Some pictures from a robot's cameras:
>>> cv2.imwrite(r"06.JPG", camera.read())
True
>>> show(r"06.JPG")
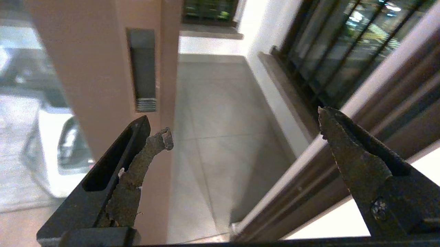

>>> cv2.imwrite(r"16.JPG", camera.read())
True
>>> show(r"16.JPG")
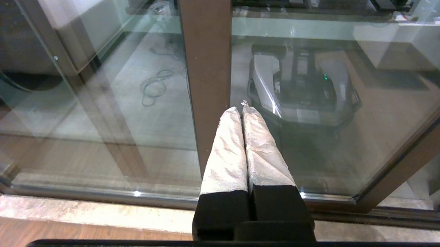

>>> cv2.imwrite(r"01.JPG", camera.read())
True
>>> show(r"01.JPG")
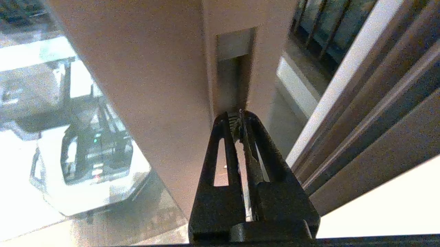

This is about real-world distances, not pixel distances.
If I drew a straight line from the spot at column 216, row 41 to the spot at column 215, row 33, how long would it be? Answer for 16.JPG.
The estimated distance from the spot at column 215, row 33 to the spot at column 216, row 41 is 0.7 centimetres.
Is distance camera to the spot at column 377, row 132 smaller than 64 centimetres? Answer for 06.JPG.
yes
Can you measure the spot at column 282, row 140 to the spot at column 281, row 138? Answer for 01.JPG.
The vector from the spot at column 282, row 140 to the spot at column 281, row 138 has a length of 2.2 centimetres.
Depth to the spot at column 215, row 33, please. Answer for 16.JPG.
From the look of it, the spot at column 215, row 33 is 16.6 centimetres from the camera.
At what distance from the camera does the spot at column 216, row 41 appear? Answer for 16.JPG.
The spot at column 216, row 41 lies at roughly 17.1 centimetres from the camera.
